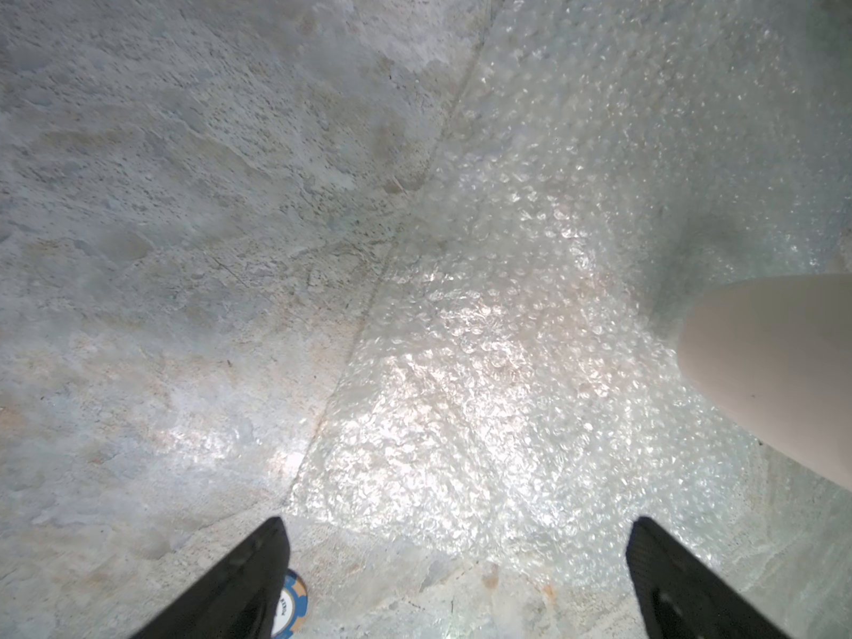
- Give the end-effector-frame move to the bubble wrap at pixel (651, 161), all three parts.
[A] 0.12 m right, then 0.07 m down, then 0.18 m forward
[B] 0.12 m left, then 0.07 m up, then 0.18 m forward
[C] 0.12 m right, then 0.07 m up, then 0.18 m forward
[D] 0.12 m left, then 0.07 m down, then 0.18 m forward
- C
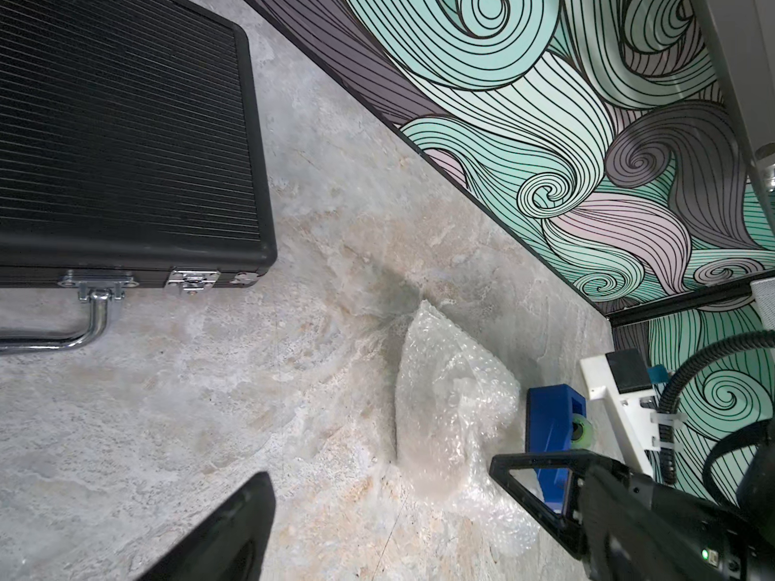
- Give the end-effector-frame move to the black case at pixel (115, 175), all three parts.
[A] 0.19 m right, then 0.06 m up, then 0.15 m forward
[B] 0.19 m right, then 0.06 m down, then 0.15 m forward
[C] 0.19 m left, then 0.06 m down, then 0.15 m forward
[D] 0.19 m left, then 0.06 m up, then 0.15 m forward
- D
